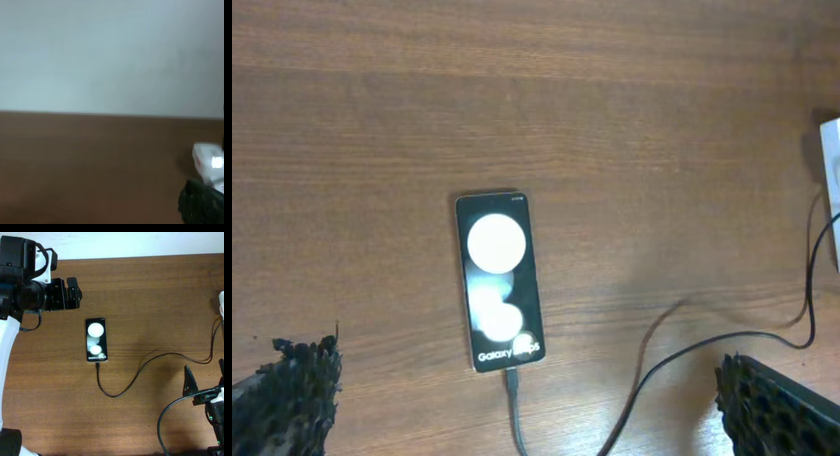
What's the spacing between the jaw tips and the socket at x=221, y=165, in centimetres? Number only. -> 32.2
